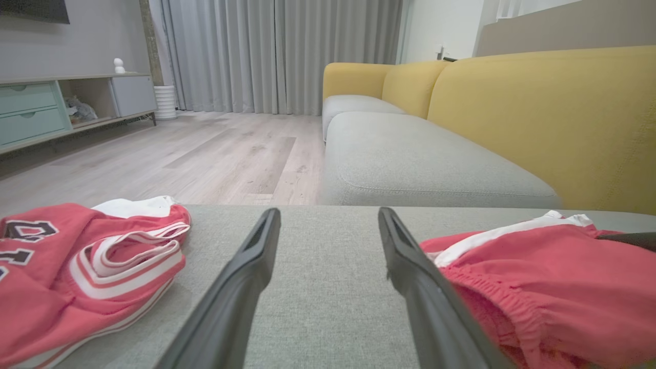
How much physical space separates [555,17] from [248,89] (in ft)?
10.499

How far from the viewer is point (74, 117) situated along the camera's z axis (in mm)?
1802

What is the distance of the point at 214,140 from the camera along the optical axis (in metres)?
2.086

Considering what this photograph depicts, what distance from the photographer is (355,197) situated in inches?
21.88

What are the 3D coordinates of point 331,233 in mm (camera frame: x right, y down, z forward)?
(5, 46, 307)

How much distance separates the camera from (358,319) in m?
0.195

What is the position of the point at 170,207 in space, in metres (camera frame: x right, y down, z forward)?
(-0.190, 0.014, 0.300)

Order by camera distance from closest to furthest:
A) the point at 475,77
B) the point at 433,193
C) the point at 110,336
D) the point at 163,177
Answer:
1. the point at 110,336
2. the point at 433,193
3. the point at 475,77
4. the point at 163,177

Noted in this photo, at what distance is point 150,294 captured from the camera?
18.5 centimetres

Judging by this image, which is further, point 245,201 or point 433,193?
point 245,201

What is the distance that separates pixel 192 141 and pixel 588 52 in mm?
2310

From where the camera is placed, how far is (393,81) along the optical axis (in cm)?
217.7

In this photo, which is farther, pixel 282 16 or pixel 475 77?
pixel 282 16

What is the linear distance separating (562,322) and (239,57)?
380.8 centimetres

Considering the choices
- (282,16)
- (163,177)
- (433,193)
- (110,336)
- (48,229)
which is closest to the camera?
(110,336)

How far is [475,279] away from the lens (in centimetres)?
17.1

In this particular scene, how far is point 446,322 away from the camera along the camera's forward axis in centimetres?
6.2

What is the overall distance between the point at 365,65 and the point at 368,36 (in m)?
0.860

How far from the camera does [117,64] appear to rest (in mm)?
2187

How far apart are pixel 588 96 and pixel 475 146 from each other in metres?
0.311

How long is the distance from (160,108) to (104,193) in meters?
1.945

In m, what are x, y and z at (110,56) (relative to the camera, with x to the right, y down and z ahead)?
(-2.052, -1.312, 2.257)

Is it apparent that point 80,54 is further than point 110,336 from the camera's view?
Yes
